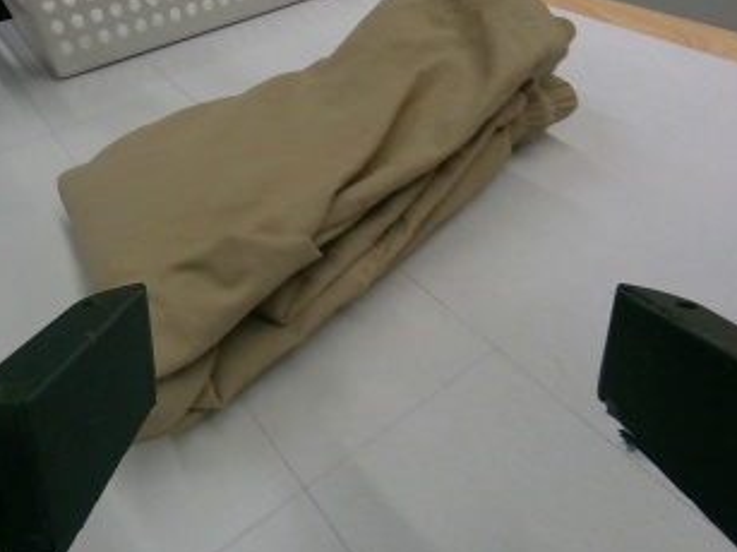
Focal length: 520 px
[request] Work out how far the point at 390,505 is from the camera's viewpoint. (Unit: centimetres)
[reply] 17.3 centimetres
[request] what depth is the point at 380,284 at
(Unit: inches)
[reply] 9.5 inches
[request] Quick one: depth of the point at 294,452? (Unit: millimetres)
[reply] 186 millimetres
